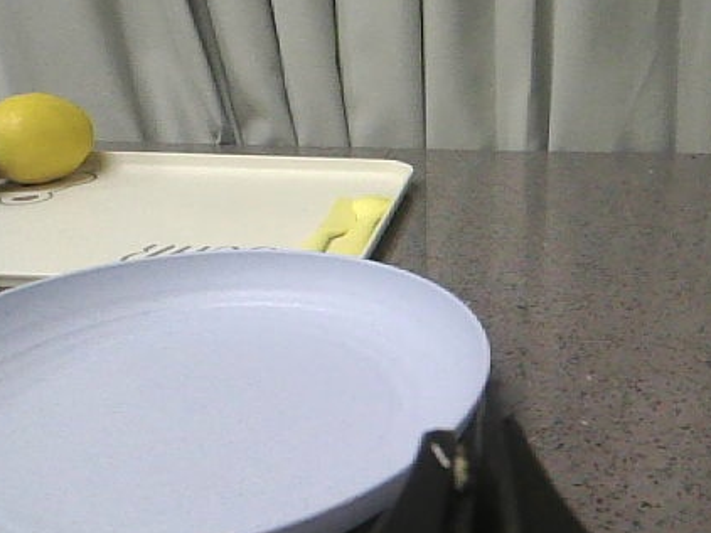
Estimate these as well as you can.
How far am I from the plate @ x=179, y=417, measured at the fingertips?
Approximately 23.5 centimetres.
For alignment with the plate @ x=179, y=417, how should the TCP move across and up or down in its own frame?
Left 11.2 centimetres; down 9.8 centimetres.
